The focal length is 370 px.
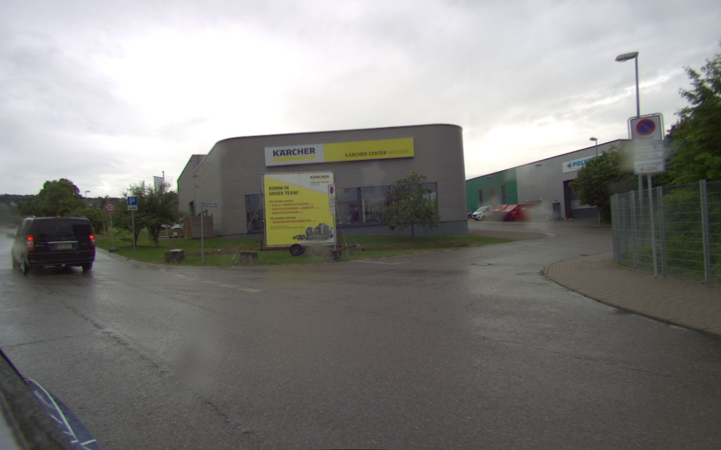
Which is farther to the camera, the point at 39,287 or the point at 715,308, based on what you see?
the point at 39,287

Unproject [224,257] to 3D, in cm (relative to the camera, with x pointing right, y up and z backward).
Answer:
(-626, -157, -1801)

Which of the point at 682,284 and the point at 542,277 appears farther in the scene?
the point at 542,277

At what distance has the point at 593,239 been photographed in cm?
2304

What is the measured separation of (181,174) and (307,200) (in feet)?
144

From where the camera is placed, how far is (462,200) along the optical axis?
31.1m

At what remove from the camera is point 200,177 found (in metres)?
40.5

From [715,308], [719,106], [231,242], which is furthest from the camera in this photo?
[231,242]

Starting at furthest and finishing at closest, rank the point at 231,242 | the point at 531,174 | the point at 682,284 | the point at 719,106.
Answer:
the point at 531,174 > the point at 231,242 > the point at 719,106 > the point at 682,284

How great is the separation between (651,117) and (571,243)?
13.8 metres

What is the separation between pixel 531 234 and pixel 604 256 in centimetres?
1563

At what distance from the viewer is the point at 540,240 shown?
24.1 metres

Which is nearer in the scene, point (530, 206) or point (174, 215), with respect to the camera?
point (174, 215)

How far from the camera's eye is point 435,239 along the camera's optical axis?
27.1m

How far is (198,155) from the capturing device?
44.8 m

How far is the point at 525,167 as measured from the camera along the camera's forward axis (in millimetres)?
53169

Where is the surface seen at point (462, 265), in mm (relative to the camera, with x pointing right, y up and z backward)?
(3907, -1466, -13585)

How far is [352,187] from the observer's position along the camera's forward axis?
30.2m

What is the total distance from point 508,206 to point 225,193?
3695cm

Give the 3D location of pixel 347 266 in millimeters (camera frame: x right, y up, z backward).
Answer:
(-263, -1568, -14024)

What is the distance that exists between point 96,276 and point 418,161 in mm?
23621

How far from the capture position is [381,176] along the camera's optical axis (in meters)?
30.2

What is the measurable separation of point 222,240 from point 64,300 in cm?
2257
